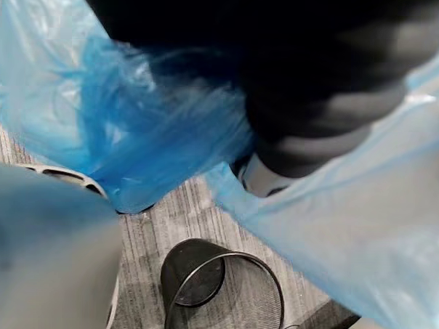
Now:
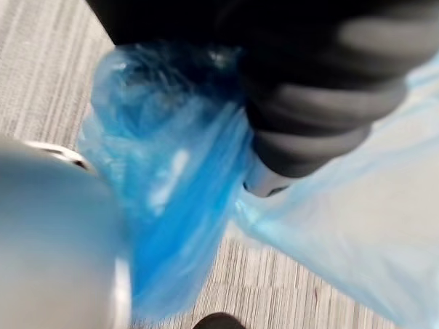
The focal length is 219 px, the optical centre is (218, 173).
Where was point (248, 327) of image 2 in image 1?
[224, 245]
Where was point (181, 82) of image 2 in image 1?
moved
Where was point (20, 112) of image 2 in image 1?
out of view
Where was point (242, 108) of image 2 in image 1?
moved
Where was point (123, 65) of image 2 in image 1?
moved
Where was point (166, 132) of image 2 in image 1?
moved
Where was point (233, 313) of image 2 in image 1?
[203, 237]
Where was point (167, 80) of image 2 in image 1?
moved
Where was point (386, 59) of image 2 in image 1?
on the gripper
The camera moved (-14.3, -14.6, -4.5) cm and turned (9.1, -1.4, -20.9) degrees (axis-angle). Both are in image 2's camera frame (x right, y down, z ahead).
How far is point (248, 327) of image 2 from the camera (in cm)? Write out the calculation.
Match in image 1: (224, 245)
Lens distortion: small
Corrected for the turn = (224, 245) rotated by (-9.1, 1.4, 20.9) degrees = (195, 283)
Shift in x = 195 − 248 = -53 px
Pixels from centre = 195 − 218 = -23 px
Depth = (focal length × move right − pixels from centre × move ahead) ÷ shift = (219 × (-14.3) − (-23) × (-4.5)) ÷ (-53) = (-3131.7 − 103.5) ÷ (-53) = -3235.2 ÷ (-53) = 61.0 cm
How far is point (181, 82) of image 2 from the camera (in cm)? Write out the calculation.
Match in image 1: it moved, so can't triangulate
Depth ≈ 7.0 cm
